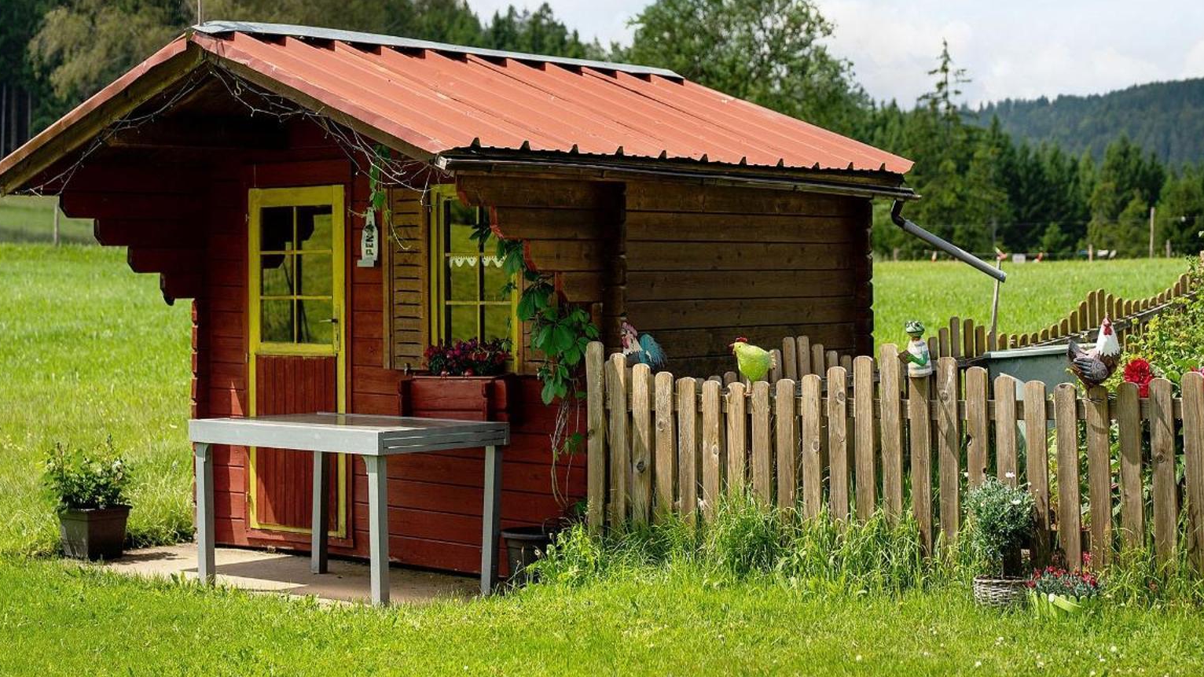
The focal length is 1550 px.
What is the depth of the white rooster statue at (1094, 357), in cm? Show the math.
Edges: (1069, 369), (1118, 339)
Physical span: about 27.0 cm
Span in pixels = sqrt((1118 - 1069)^2 + (369 - 339)^2) = 57 px
Depth = focal length * physical span / span in pixels = 1550 * 27.0 / 57 = 734.2 cm
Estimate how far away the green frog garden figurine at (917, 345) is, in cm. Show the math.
Edges: (916, 320), (920, 377)
Physical span: about 28.9 cm
Span in pixels = sqrt((920 - 916)^2 + (377 - 320)^2) = 57 px
Depth = focal length * physical span / span in pixels = 1550 * 28.9 / 57 = 785.9 cm
